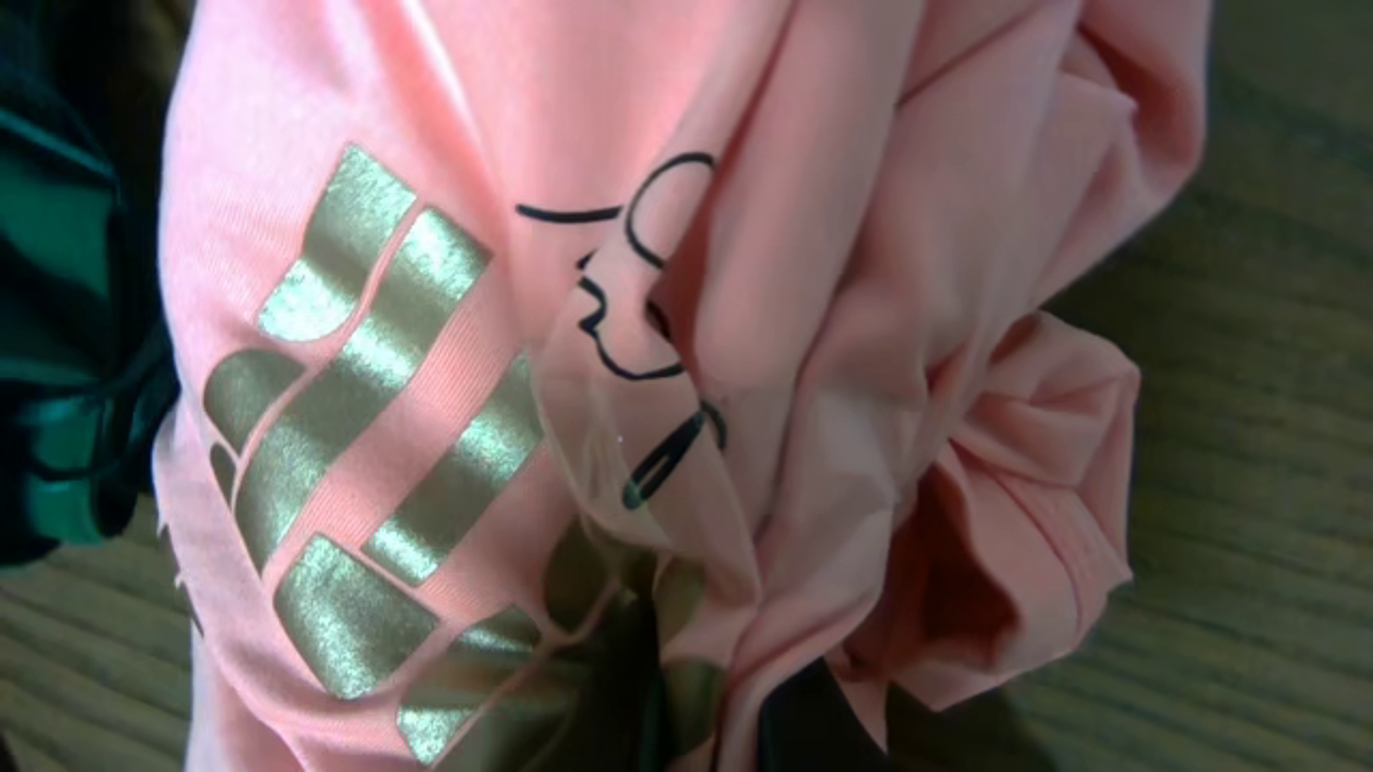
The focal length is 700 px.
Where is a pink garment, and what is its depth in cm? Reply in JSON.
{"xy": [831, 174], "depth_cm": 7.3}
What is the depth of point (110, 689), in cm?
13.3
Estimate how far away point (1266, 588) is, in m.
0.103
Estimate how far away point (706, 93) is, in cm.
7.0
